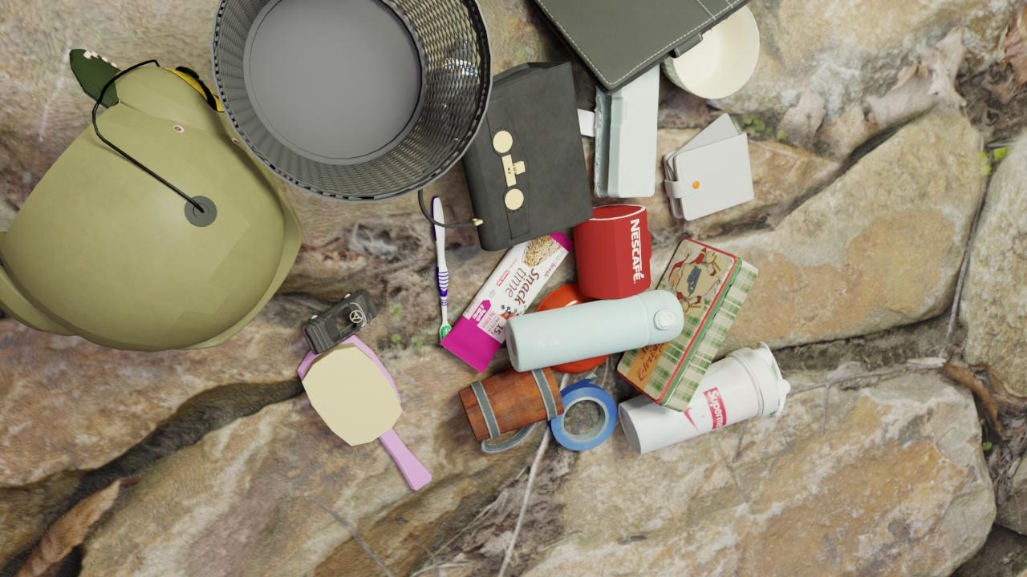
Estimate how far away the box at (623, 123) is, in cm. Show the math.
Edges: (650, 68), (645, 197)
Real size parallel to the image plane ≈ 15.2 cm
Apparent size = sqrt((650 - 645)^2 + (197 - 68)^2) = 129 px
Focal length ≈ 740 px
Depth = focal length * real size / apparent size = 740 * 15.2 / 129 = 87.2 cm
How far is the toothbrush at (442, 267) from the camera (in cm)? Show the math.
Edges: (436, 197), (446, 334)
Real size parallel to the image plane ≈ 16.3 cm
Apparent size = sqrt((446 - 436)^2 + (334 - 197)^2) = 137 px
Depth = focal length * real size / apparent size = 740 * 16.3 / 137 = 88.0 cm
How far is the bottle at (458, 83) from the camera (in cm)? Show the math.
Edges: (455, 39), (467, 116)
Real size parallel to the image plane ≈ 8.5 cm
Apparent size = sqrt((467 - 455)^2 + (116 - 39)^2) = 78 px
Depth = focal length * real size / apparent size = 740 * 8.5 / 78 = 80.6 cm
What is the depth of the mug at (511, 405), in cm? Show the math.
Edges: (469, 422), (559, 388)
Real size parallel to the image plane ≈ 11.9 cm
Apparent size = sqrt((559 - 469)^2 + (422 - 388)^2) = 96 px
Depth = focal length * real size / apparent size = 740 * 11.9 / 96 = 91.7 cm
